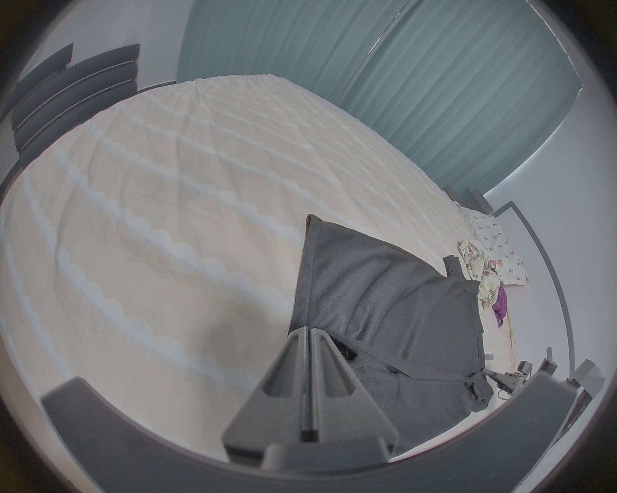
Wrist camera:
farther target (the spot at pixel [321, 281], the spot at pixel [183, 349]):
The spot at pixel [321, 281]
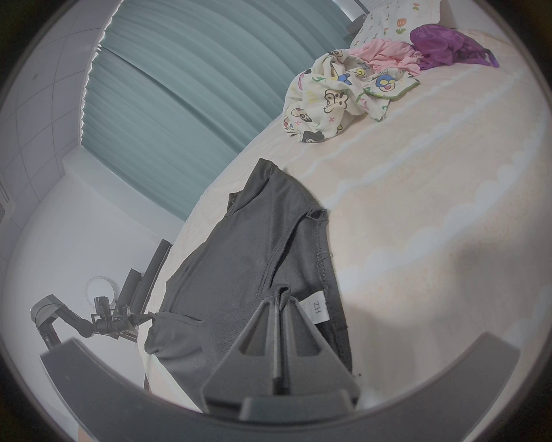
farther target (the spot at pixel [219, 113], the spot at pixel [377, 134]):
The spot at pixel [219, 113]
